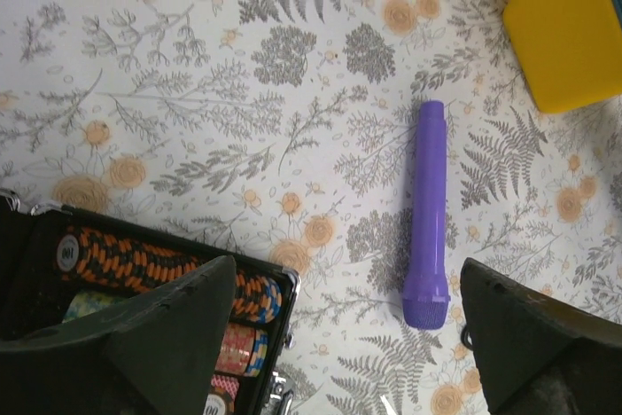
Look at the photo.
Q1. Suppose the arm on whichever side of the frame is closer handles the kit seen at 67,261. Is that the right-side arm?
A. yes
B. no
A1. B

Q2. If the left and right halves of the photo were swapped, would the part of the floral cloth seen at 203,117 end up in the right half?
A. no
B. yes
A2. B

